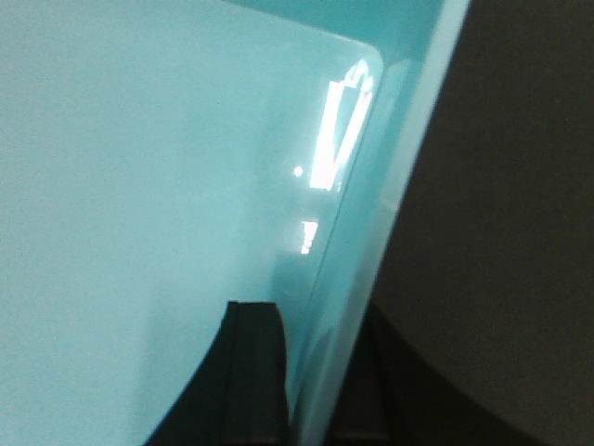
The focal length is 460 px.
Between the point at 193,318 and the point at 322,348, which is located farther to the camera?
the point at 193,318

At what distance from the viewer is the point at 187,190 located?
0.17m

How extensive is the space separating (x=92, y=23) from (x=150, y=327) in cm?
11.6

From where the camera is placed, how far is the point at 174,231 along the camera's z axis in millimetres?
172

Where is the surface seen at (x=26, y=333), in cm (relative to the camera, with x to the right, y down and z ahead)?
(-10.6, 4.9, 18.1)

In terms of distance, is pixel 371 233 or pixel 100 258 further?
pixel 100 258

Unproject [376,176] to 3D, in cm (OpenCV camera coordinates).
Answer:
(2.5, -1.0, 14.6)

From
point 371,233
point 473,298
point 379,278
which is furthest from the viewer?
point 473,298

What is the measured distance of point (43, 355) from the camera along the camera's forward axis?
0.18 meters

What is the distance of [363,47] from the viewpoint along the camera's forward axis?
0.16 meters

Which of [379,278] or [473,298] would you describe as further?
[473,298]

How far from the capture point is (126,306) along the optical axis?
0.18 m

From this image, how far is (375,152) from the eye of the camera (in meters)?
0.15

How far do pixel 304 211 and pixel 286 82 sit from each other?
4.7 cm

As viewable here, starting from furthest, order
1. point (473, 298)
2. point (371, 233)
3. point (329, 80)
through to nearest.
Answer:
point (473, 298), point (329, 80), point (371, 233)

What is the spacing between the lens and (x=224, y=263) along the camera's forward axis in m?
0.17

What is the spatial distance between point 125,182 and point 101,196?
0.01 m

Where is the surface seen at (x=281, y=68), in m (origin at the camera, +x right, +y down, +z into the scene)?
(-0.006, -0.050, 0.165)

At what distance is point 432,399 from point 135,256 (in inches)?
5.17

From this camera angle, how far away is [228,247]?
0.17m

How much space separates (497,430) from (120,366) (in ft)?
0.50

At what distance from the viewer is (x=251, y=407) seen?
0.07m
